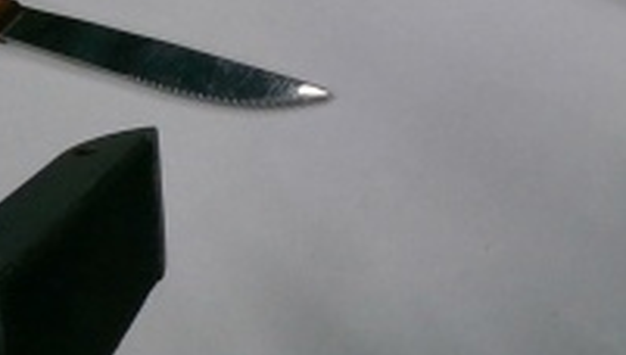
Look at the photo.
how far is the spot at (266, 163) from the knife at (51, 38) in real life
distance from the knife at (51, 38) to the spot at (266, 163) is roughly 86 mm
Please tell me whether the knife at (51, 38) or the spot at (493, 76) is farther from the camera.
Of the two, the knife at (51, 38) and the spot at (493, 76), the farther is the knife at (51, 38).
distance from camera to the spot at (440, 325)?
The distance from the camera to the spot at (440, 325) comes out to 135 mm.
Next, the distance between the spot at (440, 325) and the spot at (518, 45).
The spot at (440, 325) and the spot at (518, 45) are 76 mm apart.
What is the direct line distance between the spot at (493, 76) and the spot at (191, 172)?
The straight-line distance between the spot at (493, 76) and the spot at (191, 172) is 79 mm.
quick q: the spot at (175, 300) under 350 mm from the cam?
Yes.
How far is the spot at (147, 353) away from the spot at (175, 300)?
From the spot at (147, 353) to the spot at (175, 300) it is 12 mm.
